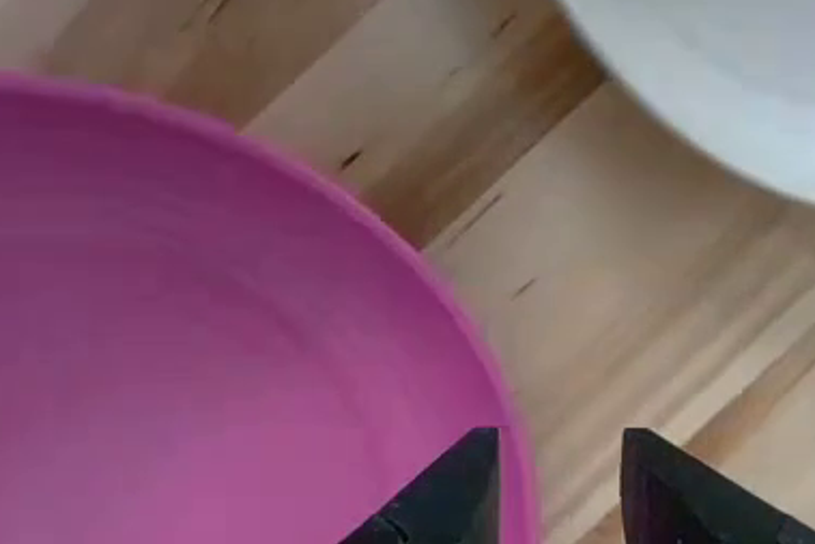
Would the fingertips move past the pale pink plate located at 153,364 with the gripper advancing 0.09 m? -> yes
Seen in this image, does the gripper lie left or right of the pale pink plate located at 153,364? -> right
